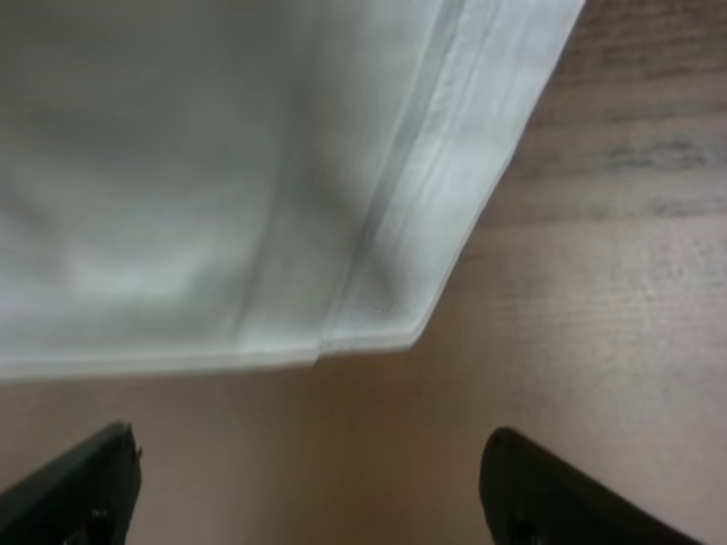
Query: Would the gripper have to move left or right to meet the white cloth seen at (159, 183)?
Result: Left for the white cloth.
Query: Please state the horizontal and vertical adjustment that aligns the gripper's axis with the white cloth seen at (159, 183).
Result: Go 33mm left and 43mm up.
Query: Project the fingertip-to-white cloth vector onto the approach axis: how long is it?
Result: About 35mm, forward only.
